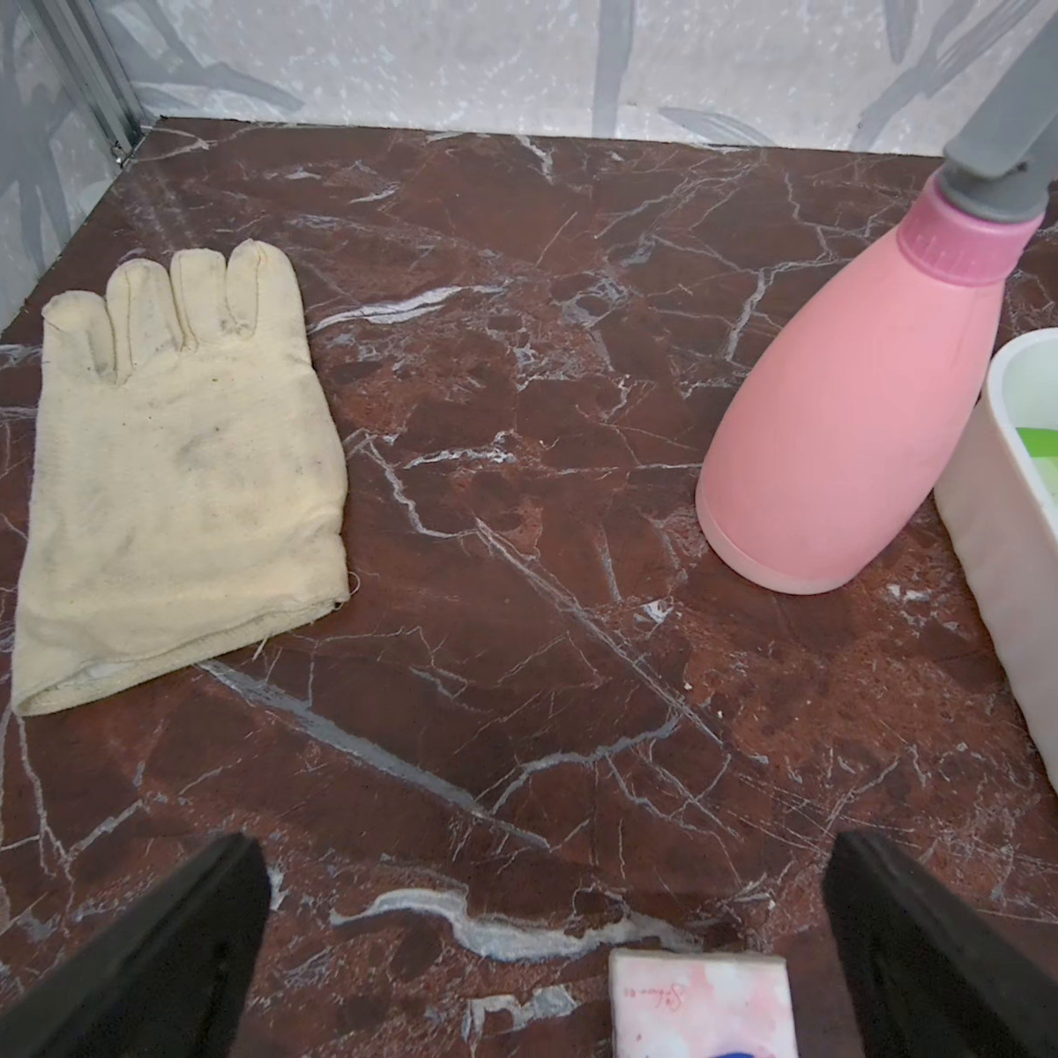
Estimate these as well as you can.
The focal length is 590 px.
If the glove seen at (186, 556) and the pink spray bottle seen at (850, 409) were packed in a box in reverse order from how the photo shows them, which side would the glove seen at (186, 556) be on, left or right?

right

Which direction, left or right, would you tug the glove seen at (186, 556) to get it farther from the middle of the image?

left

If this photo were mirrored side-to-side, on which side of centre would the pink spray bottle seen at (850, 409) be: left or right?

left

